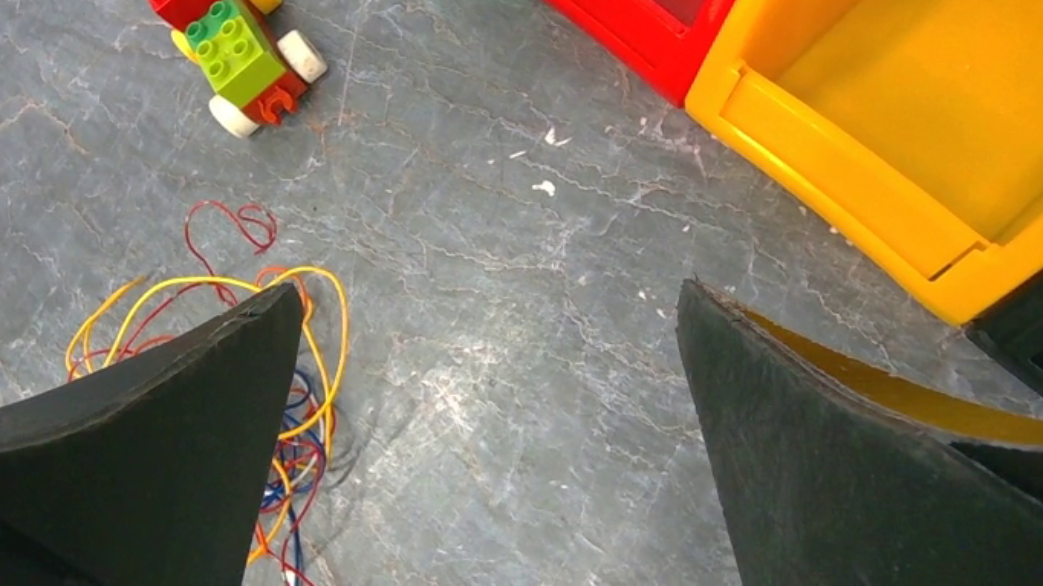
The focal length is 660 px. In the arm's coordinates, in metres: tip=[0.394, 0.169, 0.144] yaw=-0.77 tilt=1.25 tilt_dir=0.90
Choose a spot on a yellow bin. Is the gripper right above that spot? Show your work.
Yellow bin: at (921, 81)
Spot straight below the gripper: (586, 371)
Offset right in the image ≈ 0.140 m
Offset up in the image ≈ 0.105 m
Image right, in the arm's axes = (cos(yaw), sin(yaw)) = (cos(-0.77), sin(-0.77)) = (0.718, -0.696)
Image up, in the arm's axes = (-sin(yaw), cos(yaw)) = (0.696, 0.718)
Move = offset right * image right + offset up * image up = 0.140 * (0.718, -0.696) + 0.105 * (0.696, 0.718) = (0.174, -0.022) m
Goal = tip + move = (0.394, 0.169) + (0.174, -0.022) = (0.568, 0.147) m
Distance to move = sqrt(0.174^2 + (-0.022)^2) = 0.175 m
Lined up (within 0.02 m)? 0.175 >= 0.02, so no
